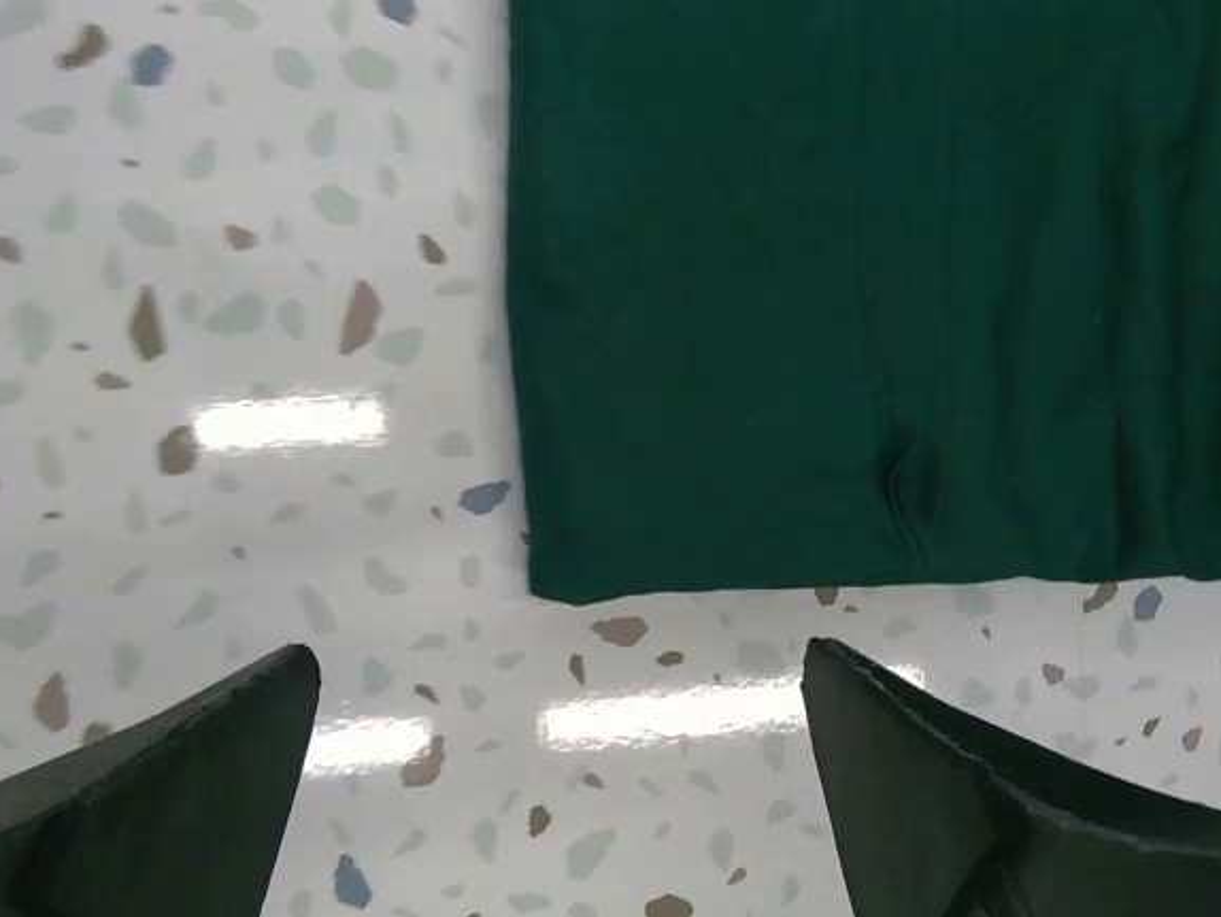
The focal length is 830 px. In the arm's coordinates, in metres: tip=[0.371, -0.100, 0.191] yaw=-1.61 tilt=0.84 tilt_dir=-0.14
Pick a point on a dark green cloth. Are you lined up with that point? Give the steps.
Dark green cloth: pixel (894, 286)
Going straight down, the gripper lands at: (528, 582)
Offset right in the image ≈ 0.138 m
Offset up in the image ≈ 0.112 m
Image right, in the arm's axes = (cos(yaw), sin(yaw)) = (cos(-1.61), sin(-1.61)) = (-0.039, -0.999)
Image up, in the arm's axes = (-sin(yaw), cos(yaw)) = (0.999, -0.039)
Move = offset right * image right + offset up * image up = 0.138 * (-0.039, -0.999) + 0.112 * (0.999, -0.039) = (0.107, -0.142) m
Target = tip + move = (0.371, -0.100) + (0.107, -0.142) = (0.478, -0.242) m
Length of the move = sqrt(0.107^2 + (-0.142)^2) = 0.178 m
Lined up (within 0.02 m)? 0.178 >= 0.02, so no
